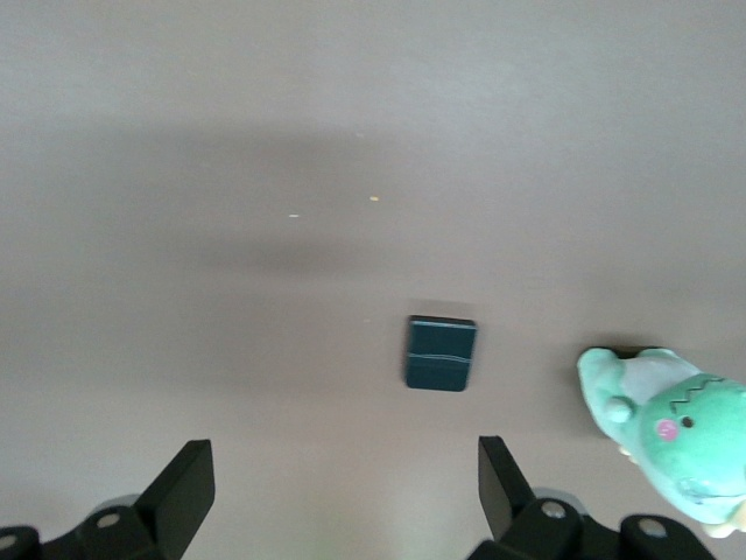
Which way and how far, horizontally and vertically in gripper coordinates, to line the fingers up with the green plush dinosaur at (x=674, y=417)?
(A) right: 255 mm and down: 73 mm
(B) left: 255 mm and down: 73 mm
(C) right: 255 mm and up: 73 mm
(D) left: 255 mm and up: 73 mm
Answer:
(A)
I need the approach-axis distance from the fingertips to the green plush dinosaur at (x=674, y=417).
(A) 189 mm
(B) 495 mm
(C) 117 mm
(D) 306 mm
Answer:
(A)
